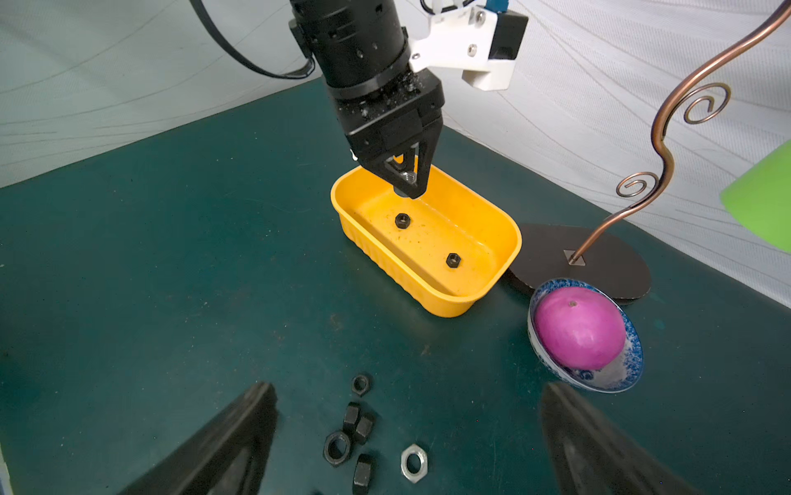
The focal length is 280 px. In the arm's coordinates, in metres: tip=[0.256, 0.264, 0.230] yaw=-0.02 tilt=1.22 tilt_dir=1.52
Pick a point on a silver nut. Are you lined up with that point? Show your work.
Silver nut: pixel (409, 176)
Spot straight below the gripper: (380, 476)
Offset right in the image ≈ 0.006 m
Offset up in the image ≈ 0.176 m
Image right, in the arm's axes = (cos(yaw), sin(yaw)) = (cos(-0.02), sin(-0.02)) = (1.000, -0.020)
Image up, in the arm's axes = (-sin(yaw), cos(yaw)) = (0.020, 1.000)
Move = offset right × image right + offset up × image up = 0.006 × (1.000, -0.020) + 0.176 × (0.020, 1.000) = (0.010, 0.176) m
New position = tip + move = (0.256, 0.264) + (0.010, 0.176) = (0.266, 0.440) m
Length of the move = √(0.010² + 0.176²) = 0.176 m
Lined up (within 0.02 m)? 0.176 ≥ 0.02, so no
